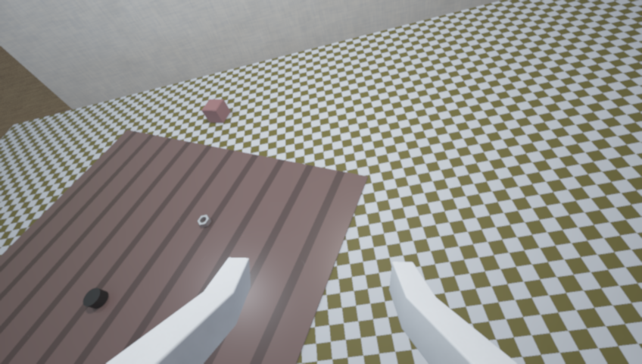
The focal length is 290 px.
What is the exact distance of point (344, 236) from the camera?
30.8 centimetres

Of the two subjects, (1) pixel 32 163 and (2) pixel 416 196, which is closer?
(2) pixel 416 196

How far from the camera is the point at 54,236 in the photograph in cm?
40.0

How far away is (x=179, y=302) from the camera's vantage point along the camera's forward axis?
30.3 centimetres

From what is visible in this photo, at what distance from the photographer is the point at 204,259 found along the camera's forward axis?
327mm

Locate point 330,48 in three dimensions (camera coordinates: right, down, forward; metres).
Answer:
(0.018, -0.249, 0.541)

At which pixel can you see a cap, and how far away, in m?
(95, 298), 0.313 m

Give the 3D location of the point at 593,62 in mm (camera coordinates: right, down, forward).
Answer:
(359, -157, 380)

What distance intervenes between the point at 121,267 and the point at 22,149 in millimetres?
444

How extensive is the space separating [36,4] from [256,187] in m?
0.667

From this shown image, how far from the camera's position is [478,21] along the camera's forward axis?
1.610 ft

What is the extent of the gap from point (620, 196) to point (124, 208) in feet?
1.885

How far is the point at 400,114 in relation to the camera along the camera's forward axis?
15.72 inches

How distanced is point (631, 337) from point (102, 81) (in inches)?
40.20

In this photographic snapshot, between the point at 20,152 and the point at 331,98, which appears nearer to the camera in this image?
the point at 331,98

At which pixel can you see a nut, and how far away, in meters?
(205,222), 0.350 meters

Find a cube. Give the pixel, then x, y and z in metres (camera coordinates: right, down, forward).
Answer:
(216, 111), at (-0.165, -0.112, 0.455)

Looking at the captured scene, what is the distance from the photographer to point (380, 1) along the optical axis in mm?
646

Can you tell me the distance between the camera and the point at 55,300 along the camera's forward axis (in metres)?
0.338

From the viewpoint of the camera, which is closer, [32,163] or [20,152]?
[32,163]
